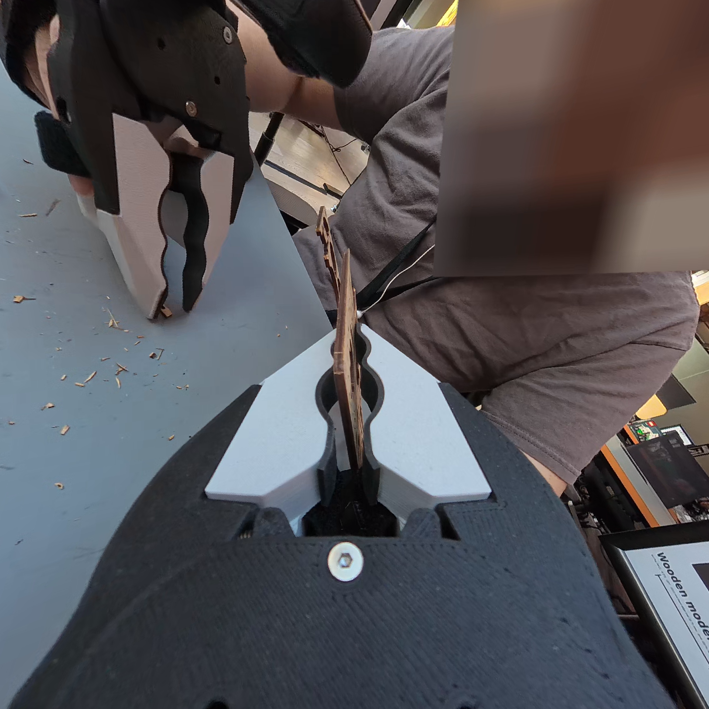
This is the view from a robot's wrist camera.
Operator: Find the depth of the point at column 625, row 605. Tell me briefly.
Robot: Around 220.2 centimeters.
Operator: Find the depth of the point at column 393, row 526. Tell me briefly.
Robot: Around 21.5 centimeters.
Operator: Find the depth of the point at column 625, row 329. Tell me briefly.
Robot: Around 27.1 centimeters.
Operator: Find the depth of the point at column 486, row 635. Tell me briefly.
Robot: Around 4.2 centimeters.
Operator: Find the depth of the point at column 373, row 48. Tell me briefly.
Robot: Around 35.4 centimeters.
Operator: Find the depth of the point at column 619, row 592. Tell me briefly.
Robot: Around 234.6 centimeters.
Operator: 40 centimeters: is the point at column 93, row 339 farther than that from the camera? True or false?
Robot: false
Operator: If I drew a straight line from the point at column 486, row 635 to the point at column 619, row 592, how long would it be? Tell me briefly.
Robot: Just about 360.0 centimeters.
